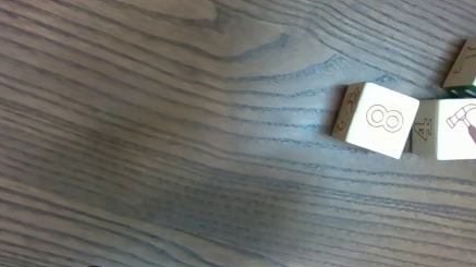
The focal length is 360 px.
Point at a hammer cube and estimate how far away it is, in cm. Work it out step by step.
Pixel: (452, 128)
Edges: (453, 99), (453, 159)
Apparent size = 159 − 99 = 60 px
Real size ≈ 2.9 cm
Distance = focal length × real size ÷ apparent size = 360 × 2.9 ÷ 60 = 17.4 cm
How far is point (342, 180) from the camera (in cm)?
20.2
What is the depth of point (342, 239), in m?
0.207
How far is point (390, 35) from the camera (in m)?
0.193
